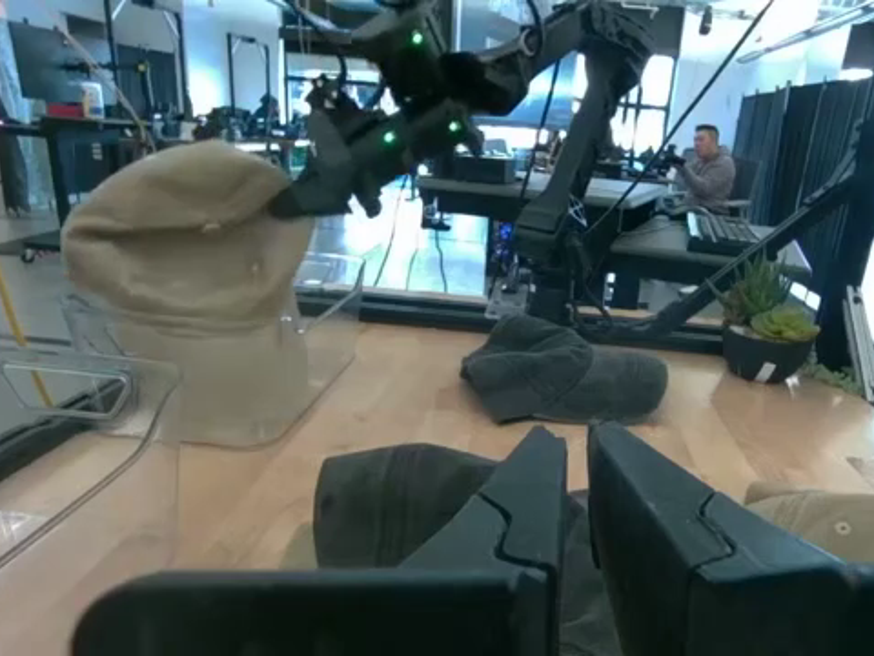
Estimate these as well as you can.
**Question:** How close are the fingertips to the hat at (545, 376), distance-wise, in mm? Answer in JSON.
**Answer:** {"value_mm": 434}

